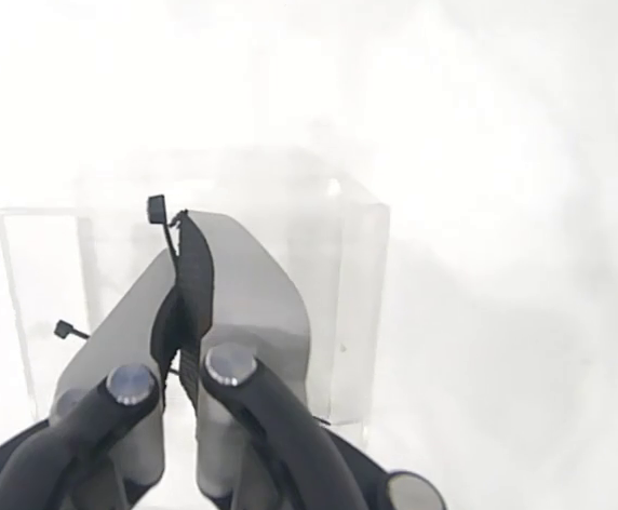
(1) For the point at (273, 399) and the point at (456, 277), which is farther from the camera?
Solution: the point at (456, 277)
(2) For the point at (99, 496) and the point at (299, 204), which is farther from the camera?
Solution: the point at (299, 204)
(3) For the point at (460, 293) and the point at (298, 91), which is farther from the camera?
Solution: the point at (460, 293)
